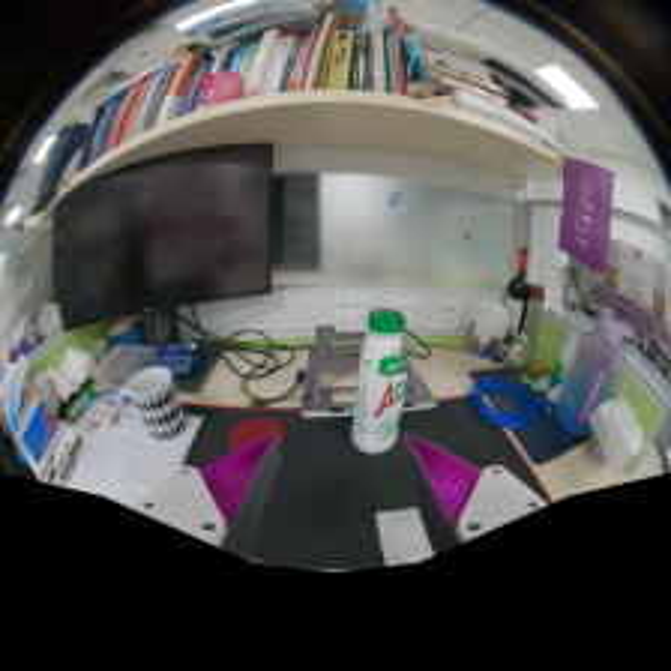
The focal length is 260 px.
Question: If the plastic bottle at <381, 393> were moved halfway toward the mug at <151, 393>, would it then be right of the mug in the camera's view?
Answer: Yes

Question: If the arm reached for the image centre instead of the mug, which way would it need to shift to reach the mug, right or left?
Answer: Left

